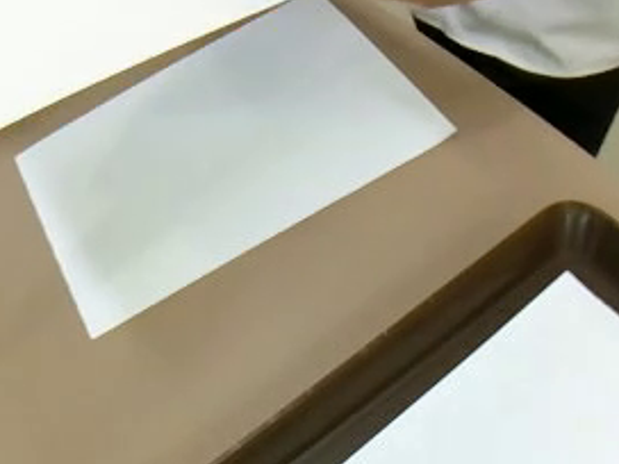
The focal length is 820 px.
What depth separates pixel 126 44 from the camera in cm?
37.7

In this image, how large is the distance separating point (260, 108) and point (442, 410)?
28.8cm

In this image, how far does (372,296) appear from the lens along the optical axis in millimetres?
521

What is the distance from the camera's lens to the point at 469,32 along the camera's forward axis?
2.560ft

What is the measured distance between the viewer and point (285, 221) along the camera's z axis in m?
0.569

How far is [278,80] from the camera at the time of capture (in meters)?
0.650

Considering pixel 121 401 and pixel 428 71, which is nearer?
pixel 121 401

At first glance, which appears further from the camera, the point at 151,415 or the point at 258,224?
the point at 258,224

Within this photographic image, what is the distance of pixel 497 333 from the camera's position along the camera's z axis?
1.580 ft

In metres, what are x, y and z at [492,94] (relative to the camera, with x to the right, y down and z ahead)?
(0.136, -0.104, 0.599)

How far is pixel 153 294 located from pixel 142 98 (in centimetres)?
19.6

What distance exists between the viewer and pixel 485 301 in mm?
492

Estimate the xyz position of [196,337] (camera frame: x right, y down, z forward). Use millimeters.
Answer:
(-73, 68, 529)

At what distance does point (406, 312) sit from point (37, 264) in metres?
0.279

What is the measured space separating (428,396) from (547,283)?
0.105 meters

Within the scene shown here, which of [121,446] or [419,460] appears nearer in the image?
[419,460]

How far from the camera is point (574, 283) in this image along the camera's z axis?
0.490m

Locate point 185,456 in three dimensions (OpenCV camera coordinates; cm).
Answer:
(-7.5, 13.6, 48.2)

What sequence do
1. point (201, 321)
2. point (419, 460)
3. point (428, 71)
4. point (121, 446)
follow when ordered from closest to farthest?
point (419, 460), point (121, 446), point (201, 321), point (428, 71)

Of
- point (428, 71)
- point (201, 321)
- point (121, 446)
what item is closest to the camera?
point (121, 446)

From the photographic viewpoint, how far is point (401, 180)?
0.570 m

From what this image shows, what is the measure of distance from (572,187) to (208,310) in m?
0.259

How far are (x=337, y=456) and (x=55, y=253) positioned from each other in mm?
274
